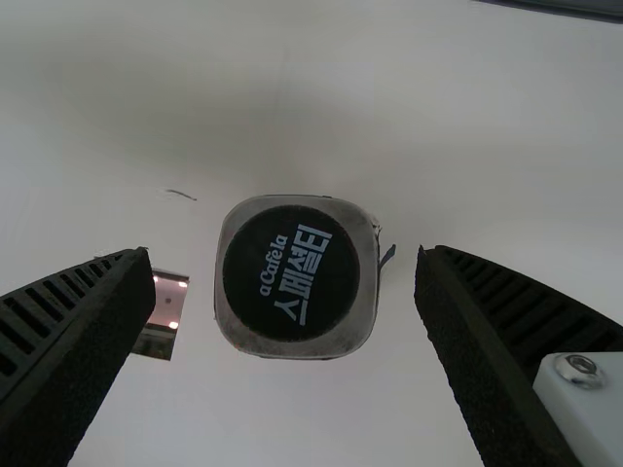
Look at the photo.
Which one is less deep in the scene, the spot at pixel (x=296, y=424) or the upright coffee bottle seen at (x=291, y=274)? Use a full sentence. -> The spot at pixel (x=296, y=424) and the upright coffee bottle seen at (x=291, y=274) differ in depth, and the closer of them is the upright coffee bottle seen at (x=291, y=274).
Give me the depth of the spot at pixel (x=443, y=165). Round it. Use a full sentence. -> From the viewpoint of this photo, the spot at pixel (x=443, y=165) is 28 cm away.
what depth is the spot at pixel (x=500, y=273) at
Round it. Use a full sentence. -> Seen from the camera, the spot at pixel (x=500, y=273) lies at a depth of 9 cm.
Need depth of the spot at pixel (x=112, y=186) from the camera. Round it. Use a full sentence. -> The camera sees the spot at pixel (x=112, y=186) at a depth of 28 cm.
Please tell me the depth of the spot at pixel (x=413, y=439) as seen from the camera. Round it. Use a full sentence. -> Relative to the camera, the spot at pixel (x=413, y=439) sits at a depth of 26 cm.
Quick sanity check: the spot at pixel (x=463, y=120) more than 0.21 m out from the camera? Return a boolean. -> true
